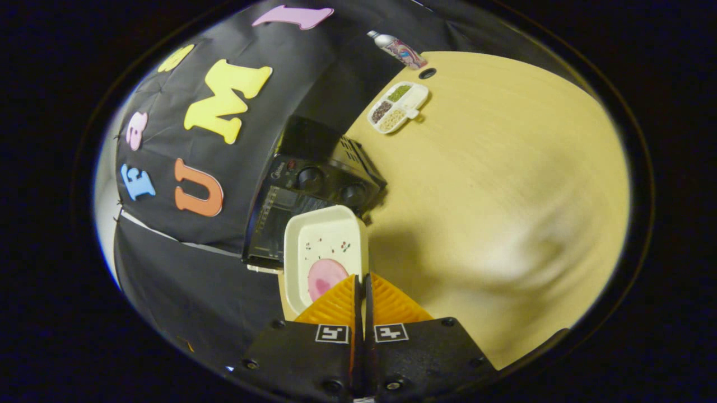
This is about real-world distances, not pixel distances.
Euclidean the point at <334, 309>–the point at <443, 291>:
16.3 cm
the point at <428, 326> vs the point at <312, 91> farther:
the point at <312, 91>
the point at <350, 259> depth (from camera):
17.1 cm
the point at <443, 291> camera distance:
18.4 cm
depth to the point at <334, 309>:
8.9 cm
